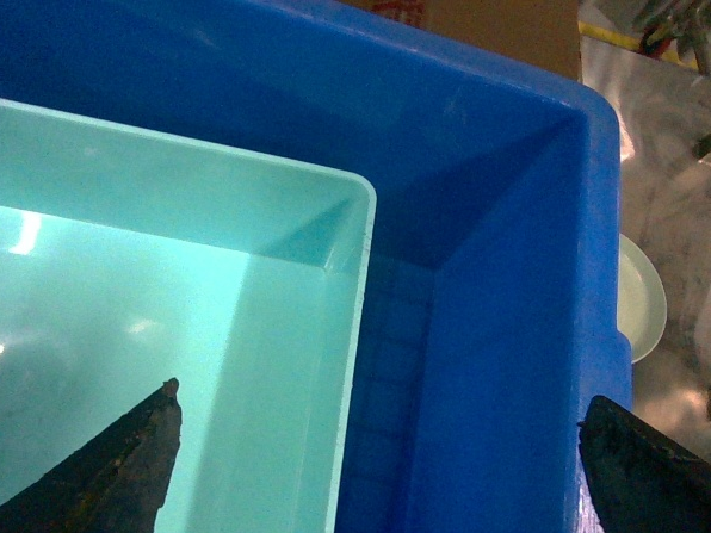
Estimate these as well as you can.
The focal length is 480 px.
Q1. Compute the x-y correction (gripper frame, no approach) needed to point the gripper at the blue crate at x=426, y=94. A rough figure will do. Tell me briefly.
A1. 3 centimeters to the right and 4 centimeters up.

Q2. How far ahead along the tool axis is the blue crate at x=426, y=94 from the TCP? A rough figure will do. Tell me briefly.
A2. About 16 centimeters.

